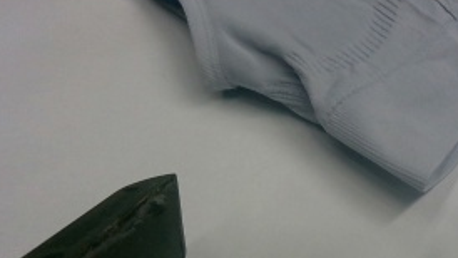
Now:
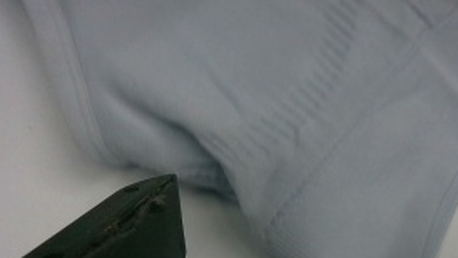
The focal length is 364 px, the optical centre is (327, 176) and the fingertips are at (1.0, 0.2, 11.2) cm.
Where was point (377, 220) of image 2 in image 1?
[411, 126]
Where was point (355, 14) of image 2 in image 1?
[396, 7]
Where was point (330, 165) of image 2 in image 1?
[376, 86]
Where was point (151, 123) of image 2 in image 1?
[253, 51]
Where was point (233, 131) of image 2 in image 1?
[308, 57]
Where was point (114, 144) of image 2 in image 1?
[227, 66]
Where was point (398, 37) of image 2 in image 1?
[429, 21]
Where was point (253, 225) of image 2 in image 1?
[318, 110]
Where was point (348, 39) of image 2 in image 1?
[391, 21]
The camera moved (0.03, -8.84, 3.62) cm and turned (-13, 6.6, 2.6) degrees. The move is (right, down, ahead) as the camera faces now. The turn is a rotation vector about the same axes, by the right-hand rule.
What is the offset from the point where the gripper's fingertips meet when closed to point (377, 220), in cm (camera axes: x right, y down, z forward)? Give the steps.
Same point in image 1: (411, 126)
Lens distortion: small
With the camera's turn undone = (411, 126) rotated by (13, -6.6, -2.6) degrees = (367, 36)
Parallax in y = 36 - 220 = -184 px
Pixels from centre = 36 - 176 = -140 px
Depth = (focal length * move down - pixels from centre * move ahead) / parallax = (364 * (-8.84) - (-140) * 3.62) / (-184) = (-3217.76 - (-506.8)) / (-184) = -2710.96 / (-184) = 14.7 cm
Right of the camera = (x - centre x) * depth / focal length = (377 - 327) * 14.7 / 364 = 2.0 cm
Down from the camera = (y - centre y) * depth / focal length = (220 - 176) * 14.7 / 364 = 1.8 cm
From the fingertips = (right, down, depth) - fingertips = (2.0, 1.8, 14.7) - (1.0, 0.2, 11.2) = (1.0, 1.6, 3.5) cm
Between the fingers? no
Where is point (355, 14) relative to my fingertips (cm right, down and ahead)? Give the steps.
Same point in image 1: (396, 7)
Lens distortion: small
With the camera's turn undone = (396, 7) rotated by (13, -6.6, -2.6) degrees = (349, -106)
Parallax in y = -106 - 14 = -120 px
Pixels from centre = -106 - 176 = -282 px
Depth = (focal length * move down - pixels from centre * move ahead) / parallax = (364 * (-8.84) - (-282) * 3.62) / (-120) = (-3217.76 - (-1020.84)) / (-120) = -2196.92 / (-120) = 18.3 cm
Right of the camera = (x - centre x) * depth / focal length = (355 - 327) * 18.3 / 364 = 1.4 cm
Down from the camera = (y - centre y) * depth / focal length = (14 - 176) * 18.3 / 364 = -8.1 cm
From the fingertips = (right, down, depth) - fingertips = (1.4, -8.1, 18.3) - (1.0, 0.2, 11.2) = (0.4, -8.3, 7.1) cm
Between the fingers? no
